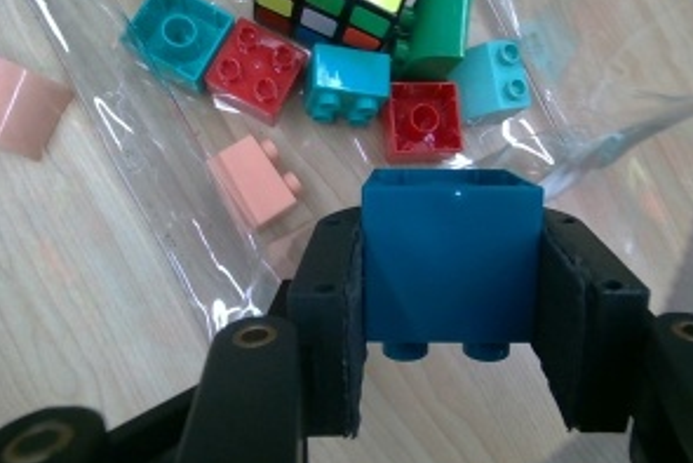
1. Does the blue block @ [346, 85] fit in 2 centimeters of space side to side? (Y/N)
N
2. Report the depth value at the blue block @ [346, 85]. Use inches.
8 inches
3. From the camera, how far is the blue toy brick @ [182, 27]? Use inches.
8 inches
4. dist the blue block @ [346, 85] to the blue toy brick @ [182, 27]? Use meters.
0.07 meters
